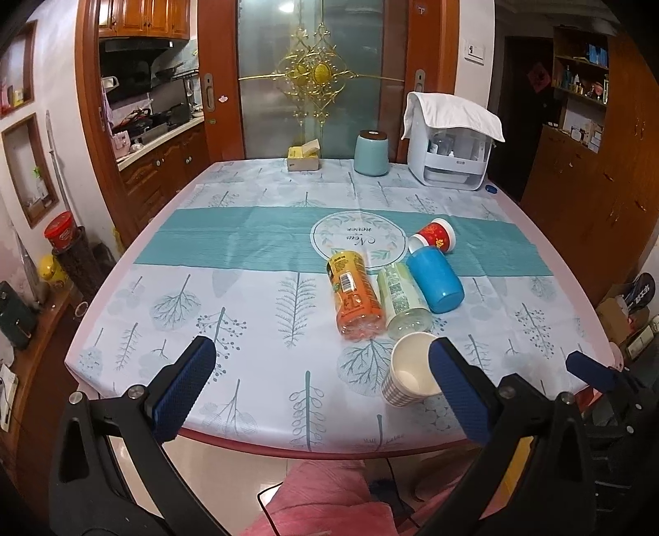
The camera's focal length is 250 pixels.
From the viewpoint of this photo, pixel [496, 111] is 306.0 cm away.
Measured from the camera, the closer of pixel [341, 439] and pixel [436, 143] is pixel [341, 439].
Comparing pixel [526, 339] and pixel [120, 175], the more distant object is pixel [120, 175].
Measured from the camera, pixel [452, 91] is 88.2 cm away.
In this image, the depth of pixel [302, 88] is roughly 96.4 cm.
Measured point to point, pixel [526, 339] and pixel [436, 143] are 74.7 cm apart.
Measured point to point, pixel [302, 88] and pixel [120, 175] are 136.1 cm apart.
